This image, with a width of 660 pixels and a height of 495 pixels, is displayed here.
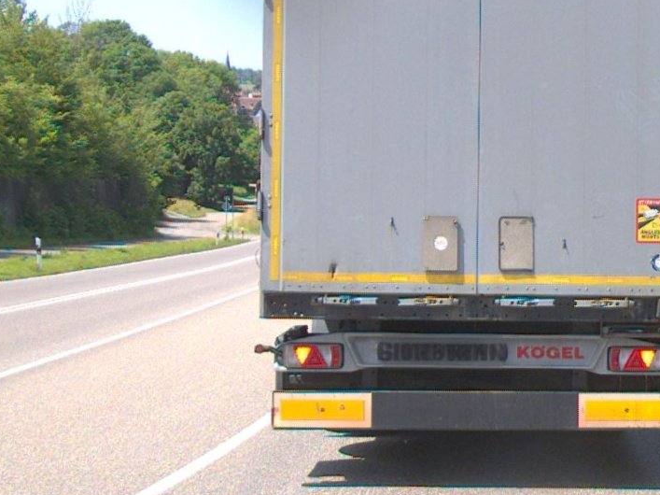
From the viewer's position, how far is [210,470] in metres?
9.63

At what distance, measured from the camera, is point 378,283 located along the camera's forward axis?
8.80 m

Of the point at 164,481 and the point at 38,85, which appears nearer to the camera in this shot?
the point at 164,481

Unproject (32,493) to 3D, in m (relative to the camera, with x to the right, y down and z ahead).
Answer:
(-1.67, 1.33, 8.89)

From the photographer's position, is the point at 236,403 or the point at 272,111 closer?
the point at 272,111

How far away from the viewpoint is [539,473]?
938 centimetres

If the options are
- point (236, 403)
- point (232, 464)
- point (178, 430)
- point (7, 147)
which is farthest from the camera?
point (7, 147)

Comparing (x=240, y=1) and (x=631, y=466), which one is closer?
(x=240, y=1)

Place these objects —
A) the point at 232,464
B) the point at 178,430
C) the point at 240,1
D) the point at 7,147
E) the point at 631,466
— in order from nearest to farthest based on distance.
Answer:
the point at 240,1, the point at 631,466, the point at 232,464, the point at 178,430, the point at 7,147

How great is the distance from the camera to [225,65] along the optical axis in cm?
887

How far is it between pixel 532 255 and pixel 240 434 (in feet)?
10.3

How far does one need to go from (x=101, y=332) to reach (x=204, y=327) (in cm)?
166

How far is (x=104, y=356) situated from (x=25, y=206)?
64.3m

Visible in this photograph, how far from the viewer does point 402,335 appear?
1110 centimetres

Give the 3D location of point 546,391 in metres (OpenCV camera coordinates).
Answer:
(1.38, 0.88, 9.55)

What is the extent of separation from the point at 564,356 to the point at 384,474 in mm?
1333

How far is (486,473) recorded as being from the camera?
9452 millimetres

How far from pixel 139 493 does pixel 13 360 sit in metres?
8.61

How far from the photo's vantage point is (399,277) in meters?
8.78

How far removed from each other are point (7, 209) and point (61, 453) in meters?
67.9

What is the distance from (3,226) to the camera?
74083 millimetres

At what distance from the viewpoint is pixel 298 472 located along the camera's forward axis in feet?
30.9

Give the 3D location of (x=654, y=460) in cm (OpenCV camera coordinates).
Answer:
(197, 124, 902)
